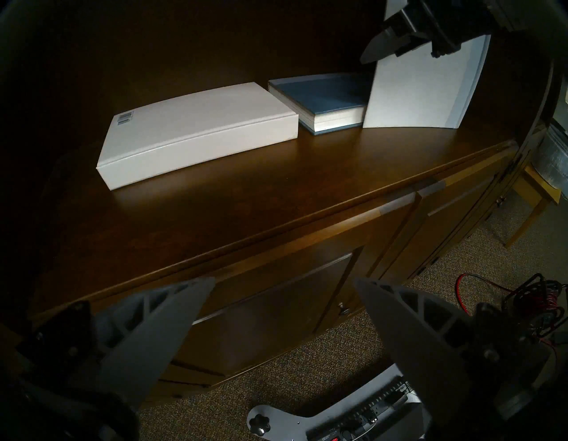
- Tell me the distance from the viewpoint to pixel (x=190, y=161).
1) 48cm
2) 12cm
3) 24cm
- 3
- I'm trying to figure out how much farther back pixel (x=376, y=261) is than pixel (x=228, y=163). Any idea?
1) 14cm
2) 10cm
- 2
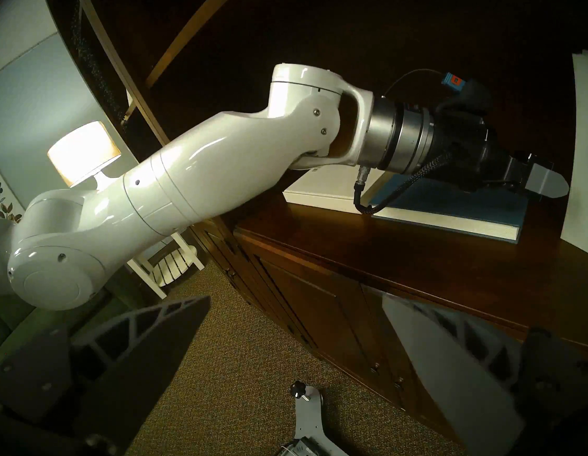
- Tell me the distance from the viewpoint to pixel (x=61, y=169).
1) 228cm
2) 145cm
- 2
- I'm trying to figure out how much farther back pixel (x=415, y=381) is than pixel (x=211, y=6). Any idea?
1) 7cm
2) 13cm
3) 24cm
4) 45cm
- 3
